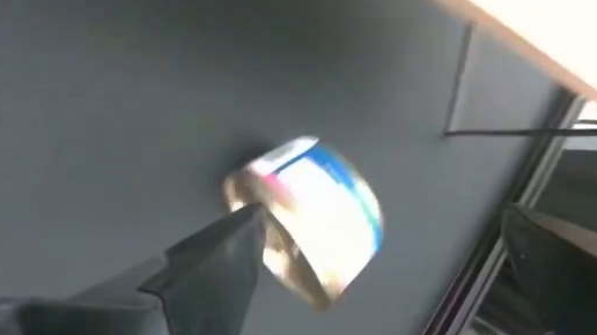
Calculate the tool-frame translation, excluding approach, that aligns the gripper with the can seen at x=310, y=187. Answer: Left 27 mm, down 20 mm
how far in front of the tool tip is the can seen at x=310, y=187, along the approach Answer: ~62 mm
